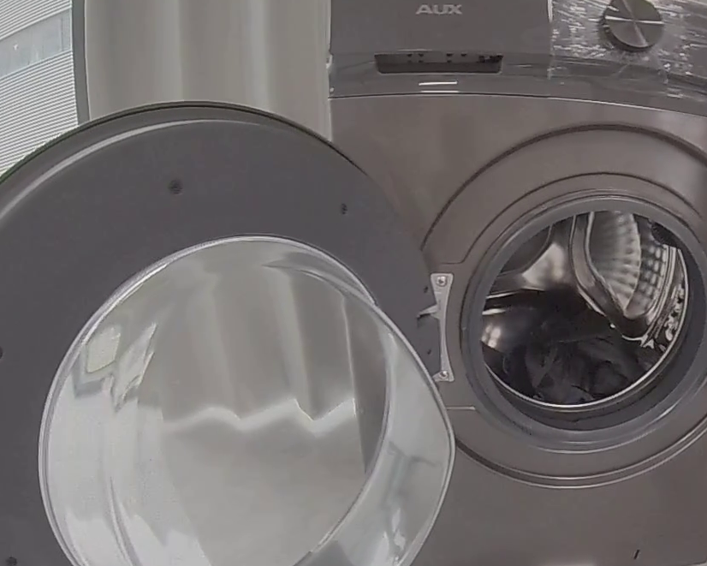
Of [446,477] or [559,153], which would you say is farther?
[559,153]

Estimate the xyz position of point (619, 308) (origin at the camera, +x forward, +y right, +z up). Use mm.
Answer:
(653, 435, -30)

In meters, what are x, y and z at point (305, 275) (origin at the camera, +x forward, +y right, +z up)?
(0.314, -0.033, 0.006)

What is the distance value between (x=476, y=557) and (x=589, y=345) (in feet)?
1.240

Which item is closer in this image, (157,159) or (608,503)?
(157,159)

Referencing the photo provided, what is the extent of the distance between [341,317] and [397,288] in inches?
3.43

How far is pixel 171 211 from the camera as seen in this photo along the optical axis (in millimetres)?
256

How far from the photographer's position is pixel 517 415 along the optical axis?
50.6 centimetres

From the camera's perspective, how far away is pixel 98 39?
942mm

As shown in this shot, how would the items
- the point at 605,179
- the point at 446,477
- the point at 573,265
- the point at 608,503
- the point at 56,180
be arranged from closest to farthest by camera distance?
the point at 56,180 → the point at 446,477 → the point at 605,179 → the point at 608,503 → the point at 573,265

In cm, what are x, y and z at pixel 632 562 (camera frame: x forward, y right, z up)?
(53.2, 44.2, -44.5)

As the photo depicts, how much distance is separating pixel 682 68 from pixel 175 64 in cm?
95.0

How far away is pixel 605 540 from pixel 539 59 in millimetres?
657

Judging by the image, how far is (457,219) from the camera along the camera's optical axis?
0.459m

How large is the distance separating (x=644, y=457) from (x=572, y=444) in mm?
115

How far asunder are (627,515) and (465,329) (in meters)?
0.392

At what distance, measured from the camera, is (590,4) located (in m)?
0.365

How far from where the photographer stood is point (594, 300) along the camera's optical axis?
69.3 cm

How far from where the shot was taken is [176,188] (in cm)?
25.5

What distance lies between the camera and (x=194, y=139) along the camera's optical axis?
0.258 m

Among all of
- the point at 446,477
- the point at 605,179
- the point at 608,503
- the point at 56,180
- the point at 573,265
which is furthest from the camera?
the point at 573,265

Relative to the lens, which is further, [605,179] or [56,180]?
[605,179]

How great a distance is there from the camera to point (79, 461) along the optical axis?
0.224 meters
